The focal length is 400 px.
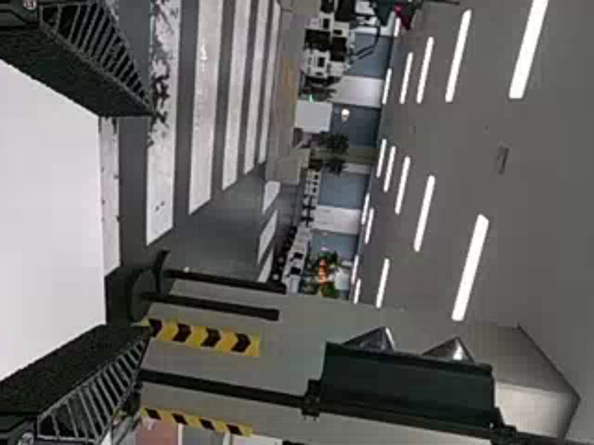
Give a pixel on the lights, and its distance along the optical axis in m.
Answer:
(472,269), 4.185 m

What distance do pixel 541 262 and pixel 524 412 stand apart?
1.098 meters

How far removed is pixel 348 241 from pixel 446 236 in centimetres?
976.7

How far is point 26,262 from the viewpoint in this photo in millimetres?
467

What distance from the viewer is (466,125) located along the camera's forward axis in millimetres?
5080

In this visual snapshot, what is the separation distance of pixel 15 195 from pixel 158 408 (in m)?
2.637

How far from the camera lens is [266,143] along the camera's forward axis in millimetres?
6327

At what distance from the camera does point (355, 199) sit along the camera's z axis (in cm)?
1475.0

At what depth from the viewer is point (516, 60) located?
3.880 m

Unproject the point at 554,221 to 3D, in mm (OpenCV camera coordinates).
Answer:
(1829, -7, 2842)

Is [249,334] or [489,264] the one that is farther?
[489,264]

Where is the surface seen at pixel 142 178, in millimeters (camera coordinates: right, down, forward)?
(-902, -255, 2338)

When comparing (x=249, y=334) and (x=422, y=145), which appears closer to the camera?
(x=249, y=334)

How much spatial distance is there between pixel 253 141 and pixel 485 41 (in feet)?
10.215

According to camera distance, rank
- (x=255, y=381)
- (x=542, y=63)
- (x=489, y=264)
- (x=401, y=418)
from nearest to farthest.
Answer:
(x=401, y=418), (x=255, y=381), (x=542, y=63), (x=489, y=264)

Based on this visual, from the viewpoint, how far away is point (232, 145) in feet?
14.014

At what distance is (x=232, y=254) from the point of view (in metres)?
5.103

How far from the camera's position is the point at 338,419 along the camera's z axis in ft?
8.483
